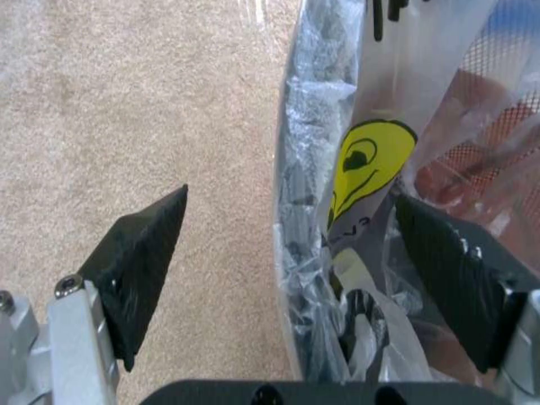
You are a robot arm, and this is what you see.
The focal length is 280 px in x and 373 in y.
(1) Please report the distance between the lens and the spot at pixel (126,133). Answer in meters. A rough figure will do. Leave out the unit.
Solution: 0.34
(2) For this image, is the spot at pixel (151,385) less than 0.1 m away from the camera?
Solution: no
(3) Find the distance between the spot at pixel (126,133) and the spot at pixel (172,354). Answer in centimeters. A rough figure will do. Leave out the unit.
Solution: 21
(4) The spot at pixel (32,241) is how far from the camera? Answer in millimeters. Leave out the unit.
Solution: 317
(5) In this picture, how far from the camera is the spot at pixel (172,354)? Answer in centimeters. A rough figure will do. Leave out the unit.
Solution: 31
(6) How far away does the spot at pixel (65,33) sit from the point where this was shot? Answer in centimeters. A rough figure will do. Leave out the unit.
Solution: 36
